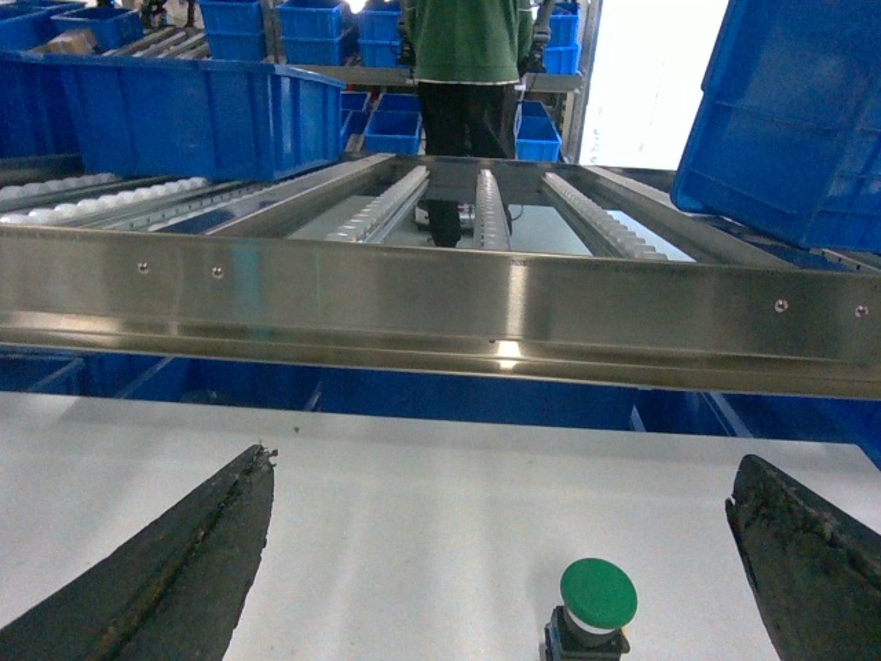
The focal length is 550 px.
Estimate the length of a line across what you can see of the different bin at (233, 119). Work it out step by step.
True size ≈ 47.6 cm
Endpoints: (72, 115), (338, 122)
Size in the image = √((338 − 72)² + (122 − 115)²) = 266 px
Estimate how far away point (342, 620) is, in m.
0.337
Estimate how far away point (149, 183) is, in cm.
90.7
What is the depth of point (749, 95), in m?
0.499
